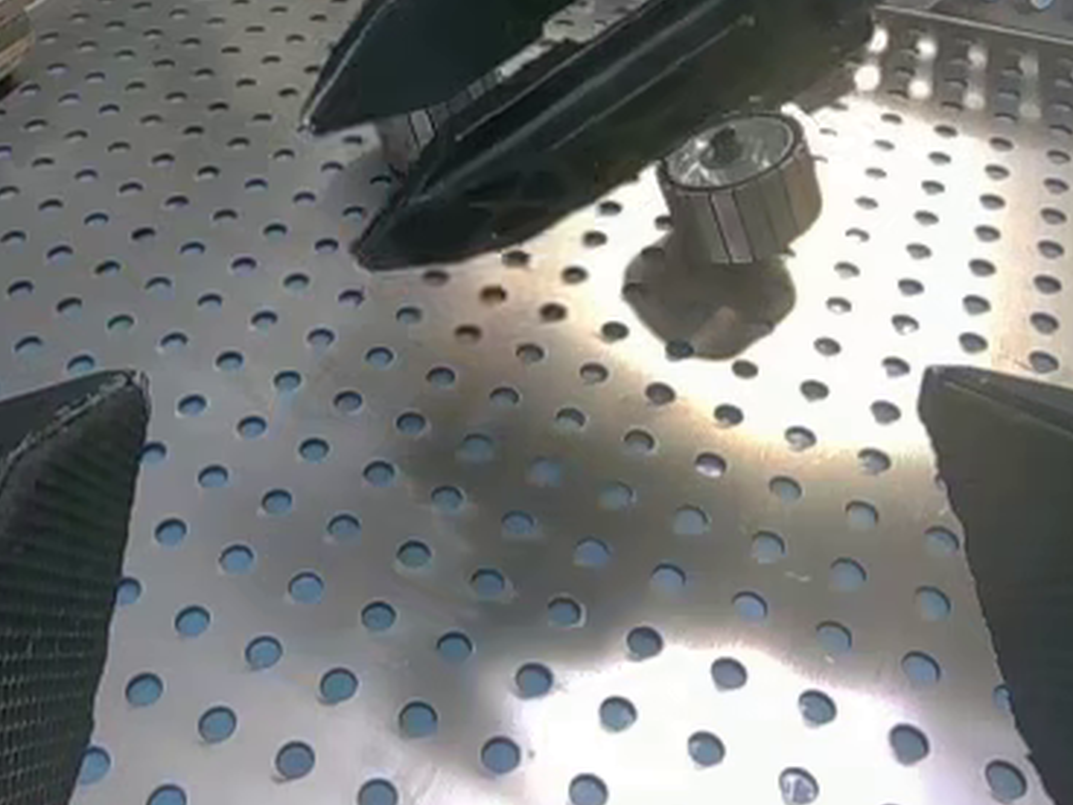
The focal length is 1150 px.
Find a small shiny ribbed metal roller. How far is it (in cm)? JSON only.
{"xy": [742, 191], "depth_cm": 25.5}
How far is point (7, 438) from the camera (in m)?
0.081
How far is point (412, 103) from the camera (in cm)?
23.9
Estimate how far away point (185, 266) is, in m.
0.277
